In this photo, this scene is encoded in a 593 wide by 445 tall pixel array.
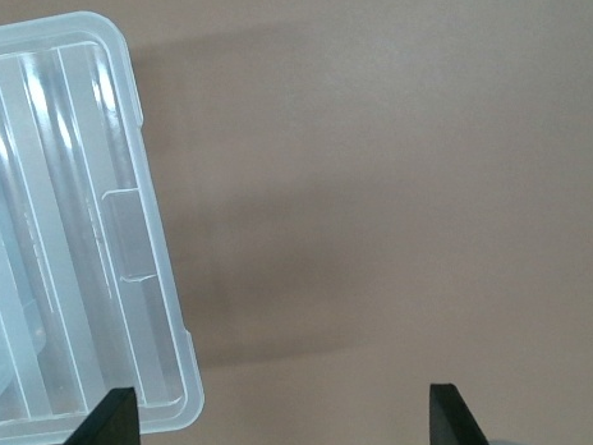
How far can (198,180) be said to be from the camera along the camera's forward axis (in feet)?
2.045

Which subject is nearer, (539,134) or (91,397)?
(539,134)

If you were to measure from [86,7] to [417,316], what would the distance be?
1.818 feet

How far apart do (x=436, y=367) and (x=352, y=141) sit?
31.8 centimetres

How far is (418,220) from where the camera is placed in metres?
0.610

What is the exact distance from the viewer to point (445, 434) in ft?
0.424

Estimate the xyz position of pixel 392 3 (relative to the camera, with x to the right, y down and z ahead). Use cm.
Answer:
(11.1, -25.2, 55.7)

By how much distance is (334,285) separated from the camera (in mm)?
637

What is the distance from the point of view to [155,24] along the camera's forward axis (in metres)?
0.583

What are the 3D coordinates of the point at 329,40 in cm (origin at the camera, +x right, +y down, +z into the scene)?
(3.8, -21.3, 57.2)

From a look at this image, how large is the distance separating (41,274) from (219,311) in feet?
0.710

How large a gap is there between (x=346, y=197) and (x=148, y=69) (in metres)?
0.285

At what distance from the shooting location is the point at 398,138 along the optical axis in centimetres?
59.0

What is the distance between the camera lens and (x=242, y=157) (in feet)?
2.008

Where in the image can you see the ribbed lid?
(32,239)

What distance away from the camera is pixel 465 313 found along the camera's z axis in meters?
0.631

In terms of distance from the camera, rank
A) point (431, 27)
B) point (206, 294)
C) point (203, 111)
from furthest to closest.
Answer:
1. point (206, 294)
2. point (203, 111)
3. point (431, 27)

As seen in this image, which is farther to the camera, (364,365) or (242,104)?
(364,365)
